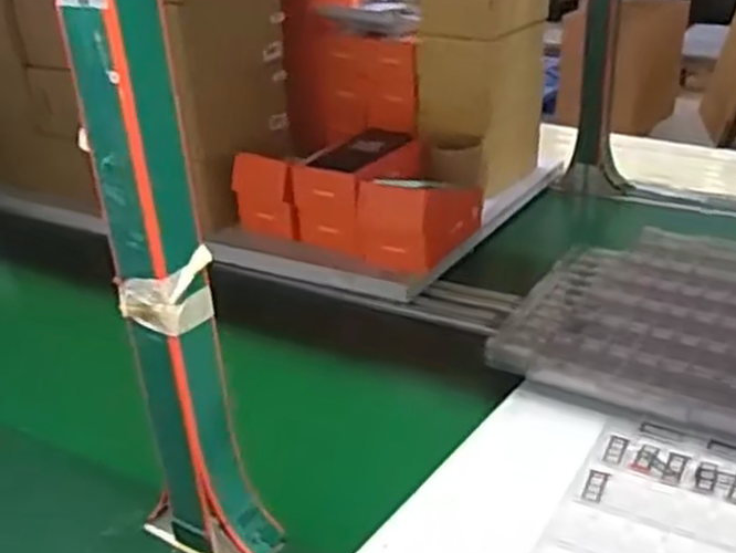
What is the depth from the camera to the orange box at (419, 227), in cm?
117.2
